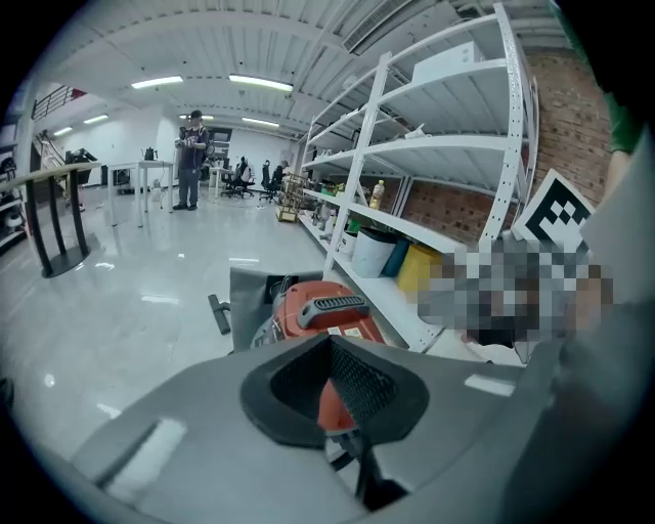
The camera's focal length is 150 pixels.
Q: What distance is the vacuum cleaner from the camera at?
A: ~0.25 meters
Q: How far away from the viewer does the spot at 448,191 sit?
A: ~0.98 meters
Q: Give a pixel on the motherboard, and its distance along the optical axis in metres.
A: I can't tell, because I don't see any motherboard.
